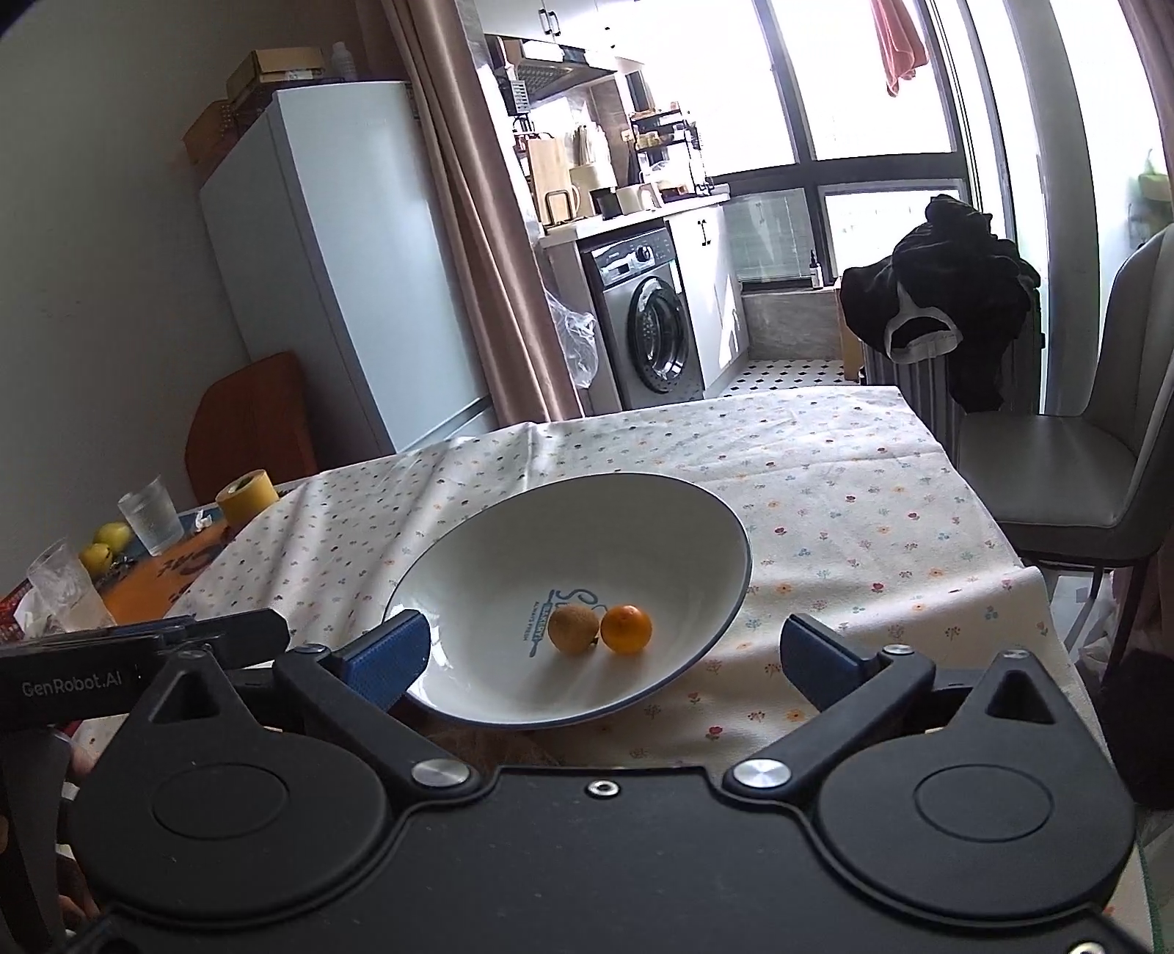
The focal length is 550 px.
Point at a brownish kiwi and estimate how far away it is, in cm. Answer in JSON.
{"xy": [573, 630], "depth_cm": 27.3}
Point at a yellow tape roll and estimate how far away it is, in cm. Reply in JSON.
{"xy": [246, 495], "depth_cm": 57.3}
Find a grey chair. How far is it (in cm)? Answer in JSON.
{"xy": [1065, 470], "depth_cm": 71.2}
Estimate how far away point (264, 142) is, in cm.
82.5
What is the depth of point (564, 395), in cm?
147.7
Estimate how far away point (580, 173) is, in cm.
188.4
